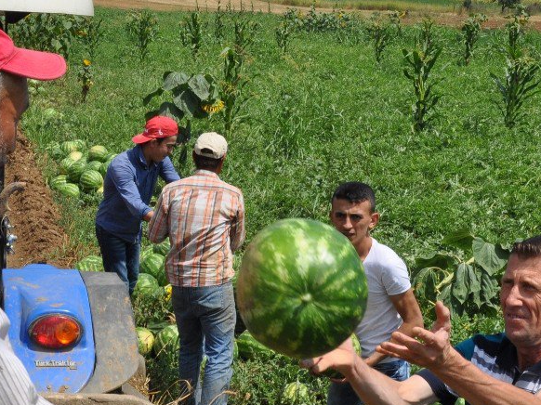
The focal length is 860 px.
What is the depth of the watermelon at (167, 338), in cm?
653.9
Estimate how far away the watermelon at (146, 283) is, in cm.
751.6
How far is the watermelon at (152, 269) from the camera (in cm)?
796.1
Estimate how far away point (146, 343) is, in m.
6.55
